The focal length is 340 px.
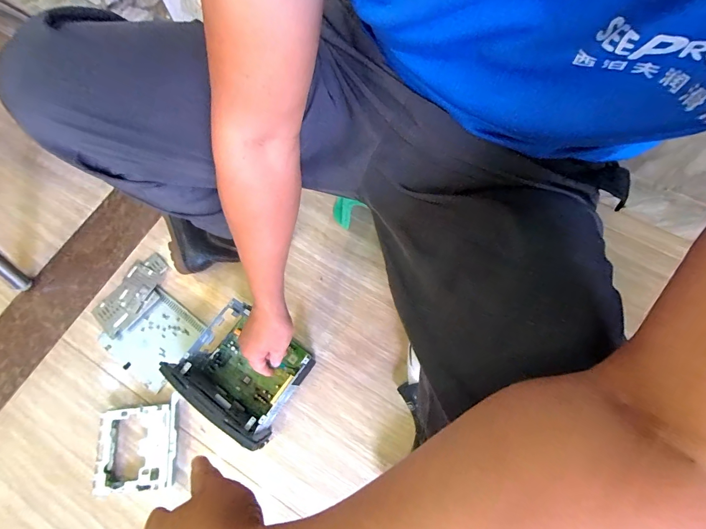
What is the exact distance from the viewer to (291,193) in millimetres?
390

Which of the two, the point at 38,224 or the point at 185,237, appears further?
the point at 38,224

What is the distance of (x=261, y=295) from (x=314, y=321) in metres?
0.270

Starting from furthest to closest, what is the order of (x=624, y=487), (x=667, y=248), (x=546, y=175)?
(x=667, y=248) → (x=546, y=175) → (x=624, y=487)

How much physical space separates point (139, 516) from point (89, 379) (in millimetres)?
268

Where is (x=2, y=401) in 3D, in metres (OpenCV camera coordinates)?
(-0.685, 0.268, 0.657)

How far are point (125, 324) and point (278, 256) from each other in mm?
479

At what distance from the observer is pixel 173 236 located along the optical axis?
2.229 ft

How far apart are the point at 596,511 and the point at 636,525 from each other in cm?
1.4

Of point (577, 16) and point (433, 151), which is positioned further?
point (433, 151)

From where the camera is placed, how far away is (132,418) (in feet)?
2.032

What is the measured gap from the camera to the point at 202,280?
28.96 inches

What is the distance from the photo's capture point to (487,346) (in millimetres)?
262

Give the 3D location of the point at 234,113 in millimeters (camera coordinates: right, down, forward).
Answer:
(-107, -136, 303)

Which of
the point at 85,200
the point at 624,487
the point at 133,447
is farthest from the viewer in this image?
the point at 85,200

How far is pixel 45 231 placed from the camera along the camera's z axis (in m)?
0.770

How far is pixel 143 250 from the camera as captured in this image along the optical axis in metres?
0.763

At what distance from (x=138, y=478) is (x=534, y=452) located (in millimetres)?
701

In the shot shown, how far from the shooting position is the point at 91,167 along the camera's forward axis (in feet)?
1.160

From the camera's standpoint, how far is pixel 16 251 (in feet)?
2.363

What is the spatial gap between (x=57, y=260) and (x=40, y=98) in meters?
0.610

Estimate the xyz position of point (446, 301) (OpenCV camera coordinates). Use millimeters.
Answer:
(85, 33, 306)

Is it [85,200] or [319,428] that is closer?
[319,428]
